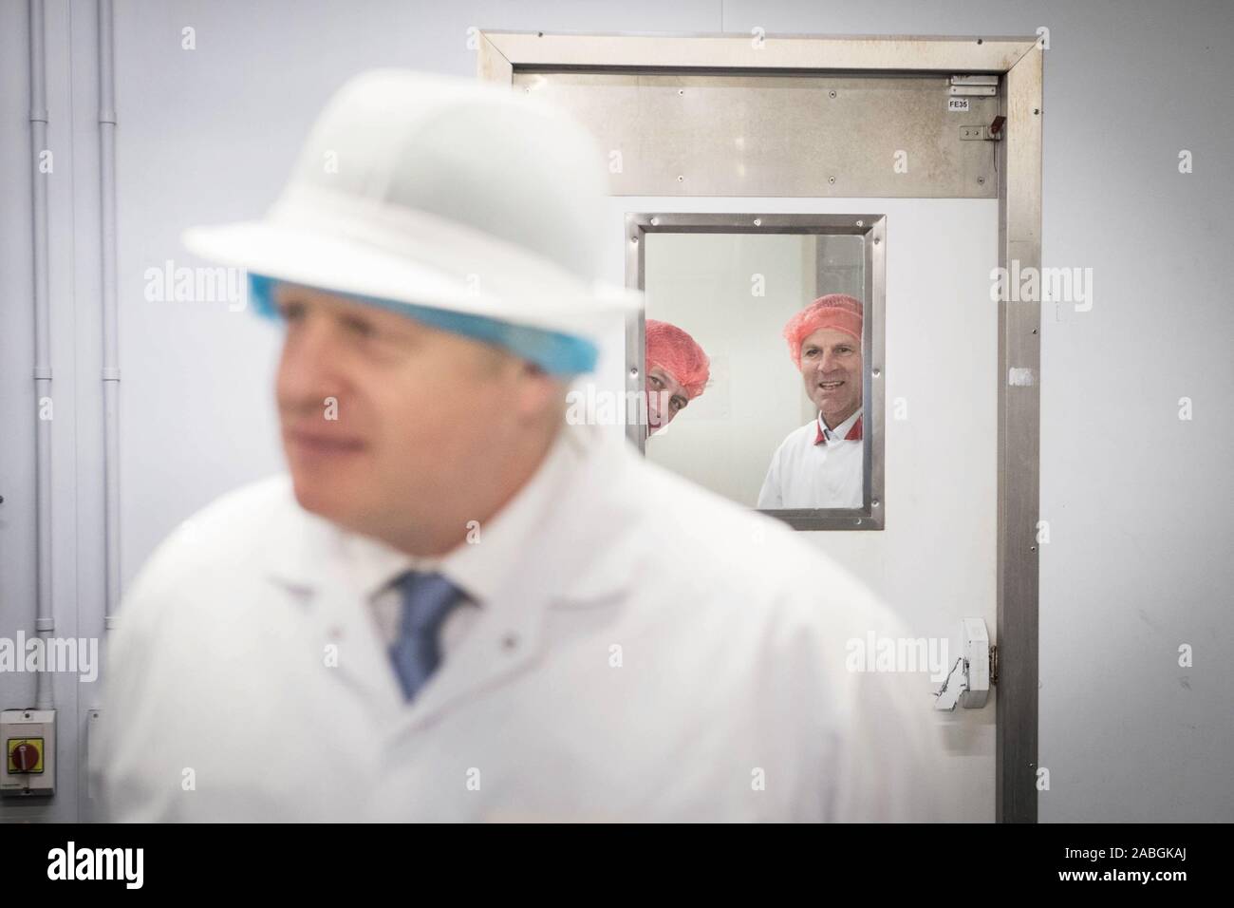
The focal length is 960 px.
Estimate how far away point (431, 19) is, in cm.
69.3
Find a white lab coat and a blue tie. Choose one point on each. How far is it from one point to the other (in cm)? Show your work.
White lab coat: at (534, 680), depth: about 65.8 cm
Blue tie: at (420, 627), depth: about 65.4 cm
Difference in the image plane: about 8.6 cm
Depth difference = 65.8 - 65.4 = 0.4 cm
Straight-line distance = sqrt(difference in the image plane^2 + depth difference^2) = sqrt(8.6^2 + 0.4^2) = 8.6 cm
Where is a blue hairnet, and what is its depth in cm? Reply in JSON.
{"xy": [465, 324], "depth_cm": 62.5}
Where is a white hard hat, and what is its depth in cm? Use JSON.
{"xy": [439, 206], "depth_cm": 60.5}
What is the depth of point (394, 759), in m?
0.660
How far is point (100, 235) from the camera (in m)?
0.685
